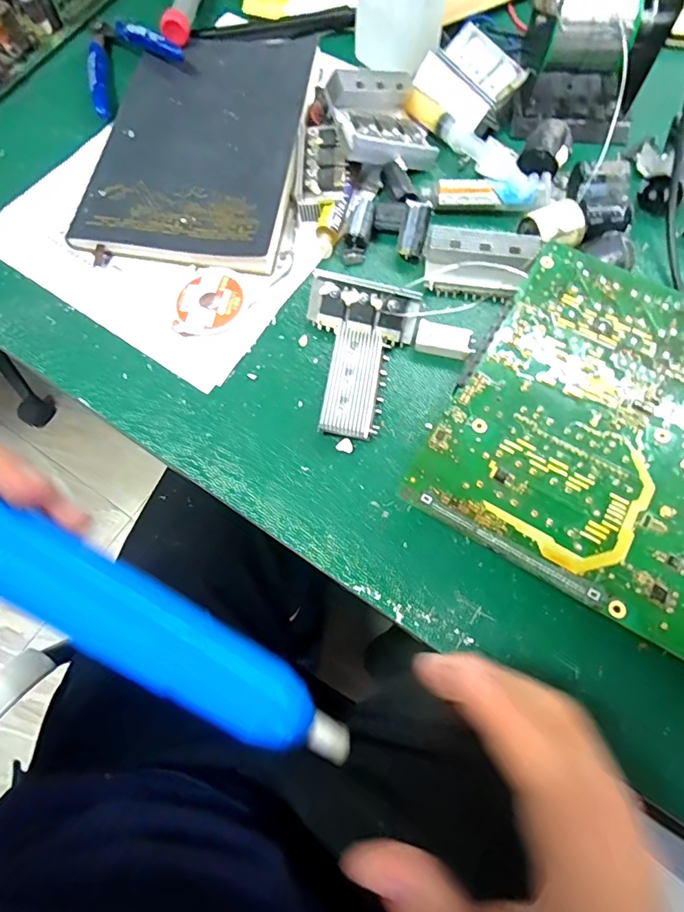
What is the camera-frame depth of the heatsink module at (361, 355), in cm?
29.9
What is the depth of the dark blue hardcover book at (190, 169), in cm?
35.0
